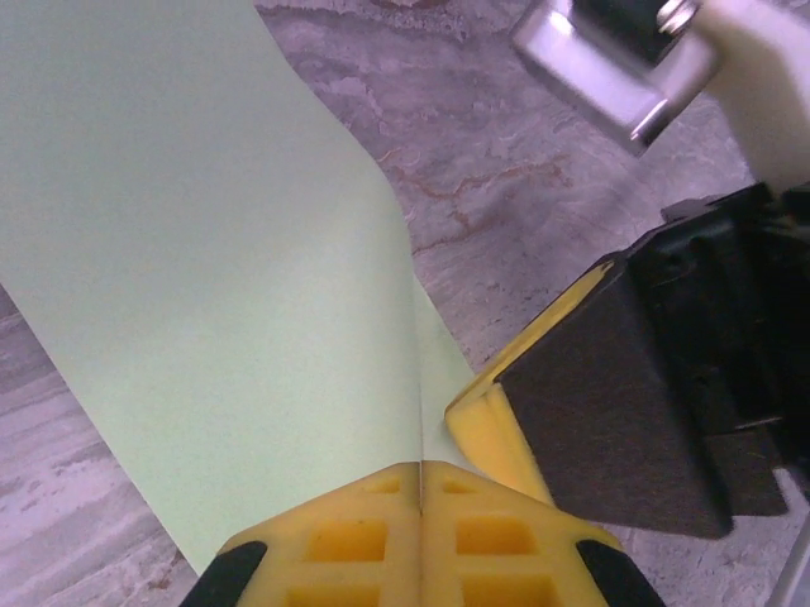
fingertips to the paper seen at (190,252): Left by 2.5 inches, up by 1.0 inches, forward by 2.3 inches.
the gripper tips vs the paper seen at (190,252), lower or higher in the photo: Lower.
